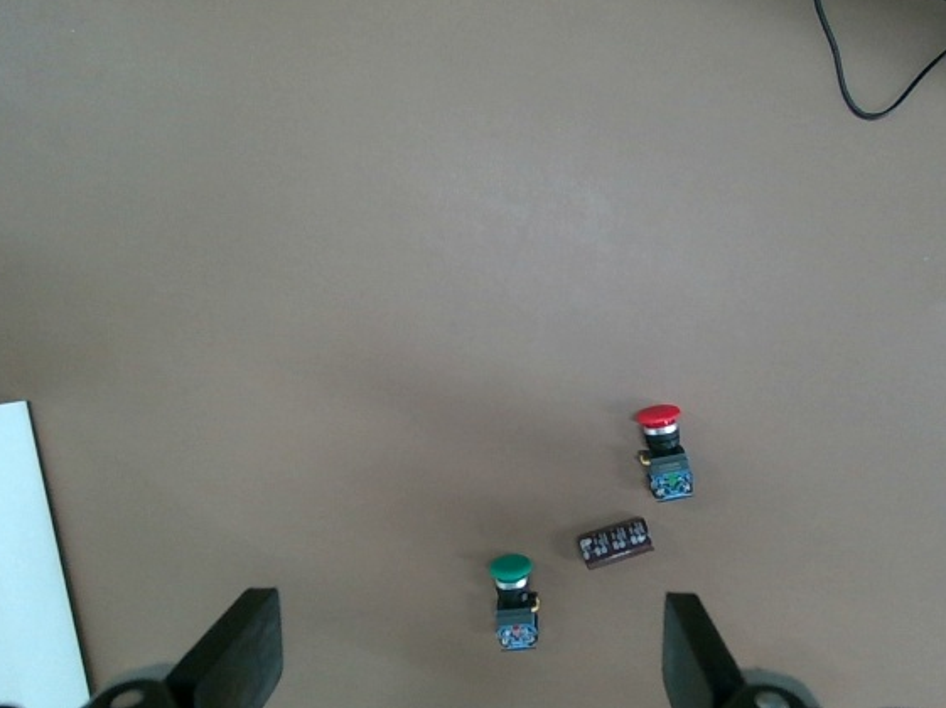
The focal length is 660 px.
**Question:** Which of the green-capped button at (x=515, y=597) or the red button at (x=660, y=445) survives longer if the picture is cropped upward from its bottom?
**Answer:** the red button

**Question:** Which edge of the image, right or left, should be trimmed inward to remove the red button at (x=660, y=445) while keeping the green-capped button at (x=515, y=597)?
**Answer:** right

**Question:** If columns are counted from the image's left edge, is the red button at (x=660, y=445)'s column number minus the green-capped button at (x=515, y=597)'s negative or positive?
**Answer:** positive

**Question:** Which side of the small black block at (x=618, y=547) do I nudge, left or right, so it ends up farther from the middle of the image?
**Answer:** left

